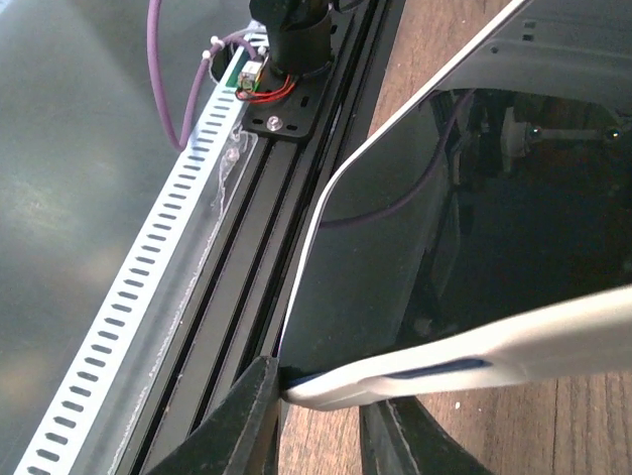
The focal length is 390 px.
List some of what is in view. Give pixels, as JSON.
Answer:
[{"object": "dark screen", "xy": [448, 229]}]

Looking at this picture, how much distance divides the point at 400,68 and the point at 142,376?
1.255 ft

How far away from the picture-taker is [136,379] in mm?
294

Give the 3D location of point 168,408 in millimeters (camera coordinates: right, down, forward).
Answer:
(-108, 126, 286)

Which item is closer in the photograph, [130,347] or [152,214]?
[130,347]

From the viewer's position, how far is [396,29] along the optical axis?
1.468ft

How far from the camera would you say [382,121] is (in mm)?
387

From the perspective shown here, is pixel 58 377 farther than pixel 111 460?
Yes

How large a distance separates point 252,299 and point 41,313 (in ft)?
0.581

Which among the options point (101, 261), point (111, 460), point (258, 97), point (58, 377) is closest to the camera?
point (111, 460)

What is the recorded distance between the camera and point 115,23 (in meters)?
0.486

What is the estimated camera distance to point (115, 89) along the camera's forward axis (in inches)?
17.14

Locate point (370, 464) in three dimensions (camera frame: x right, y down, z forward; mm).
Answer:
(11, 47, 80)

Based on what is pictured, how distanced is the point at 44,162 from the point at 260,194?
0.230 metres

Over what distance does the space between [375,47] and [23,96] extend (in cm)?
40.1

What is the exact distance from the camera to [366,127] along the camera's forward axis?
38.9 cm

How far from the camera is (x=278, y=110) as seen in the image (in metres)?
0.391

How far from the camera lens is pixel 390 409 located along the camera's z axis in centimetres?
6.6
